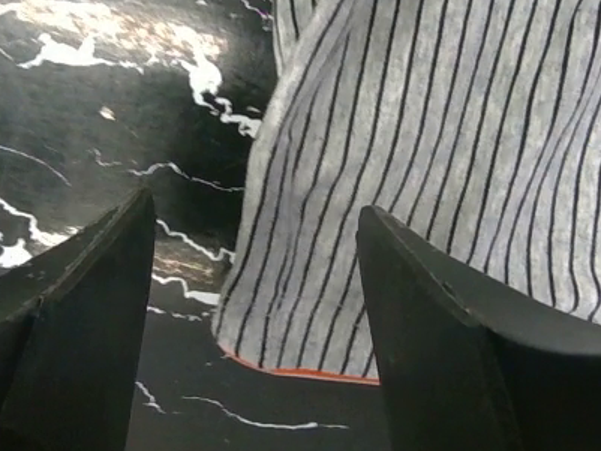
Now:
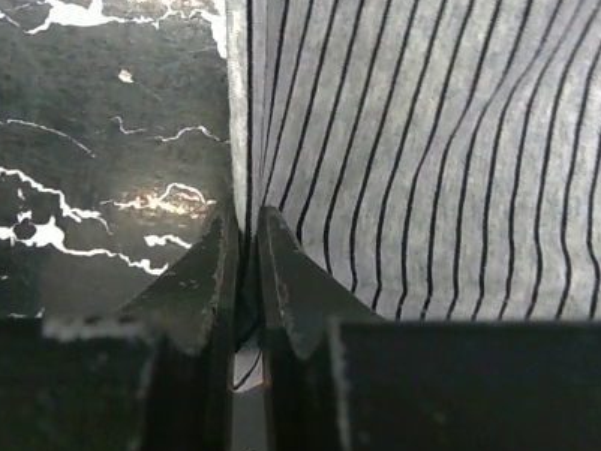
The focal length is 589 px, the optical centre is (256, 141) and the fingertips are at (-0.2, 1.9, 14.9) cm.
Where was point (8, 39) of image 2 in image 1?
out of view
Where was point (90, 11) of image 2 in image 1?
[80, 52]
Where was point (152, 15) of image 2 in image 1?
[137, 61]
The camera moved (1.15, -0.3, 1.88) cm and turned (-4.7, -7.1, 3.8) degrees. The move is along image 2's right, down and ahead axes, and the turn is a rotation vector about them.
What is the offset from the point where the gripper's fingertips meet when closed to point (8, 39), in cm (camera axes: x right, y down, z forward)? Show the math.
Match in image 1: out of view, so can't triangulate
Depth by eye: about 15.5 cm
Right of the camera = (x - centre x) * depth / focal length = (8 - 256) * 15.5 / 589 = -6.5 cm
Down from the camera = (y - centre y) * depth / focal length = (39 - 141) * 15.5 / 589 = -2.7 cm
From the fingertips = (right, down, depth) - fingertips = (-6.5, -2.7, 15.5) - (-0.2, 1.9, 14.9) = (-6.3, -4.6, 0.6) cm
Would closing now pinch that exact spot? no
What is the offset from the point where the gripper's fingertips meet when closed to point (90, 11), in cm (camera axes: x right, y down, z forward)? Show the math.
Match in image 1: (80, 52)
Lens distortion: small
With the camera's turn undone = (80, 52) rotated by (4.7, 7.1, -3.8) degrees = (148, 15)
Disparity in x = 148 - 90 = 58 px
Pixels from centre = 148 - 256 = -108 px
Depth = (focal length * move right - pixels from centre * move ahead) / disparity = (589 * 1.15 - (-108) * 1.88) / 58 = (677.35 - (-203.04)) / 58 = 880.39 / 58 = 15.2 cm
Right of the camera = (x - centre x) * depth / focal length = (90 - 256) * 15.2 / 589 = -4.3 cm
Down from the camera = (y - centre y) * depth / focal length = (11 - 141) * 15.2 / 589 = -3.4 cm
From the fingertips = (right, down, depth) - fingertips = (-4.3, -3.4, 15.2) - (-0.2, 1.9, 14.9) = (-4.1, -5.3, 0.3) cm
Would closing now pinch that exact spot? no
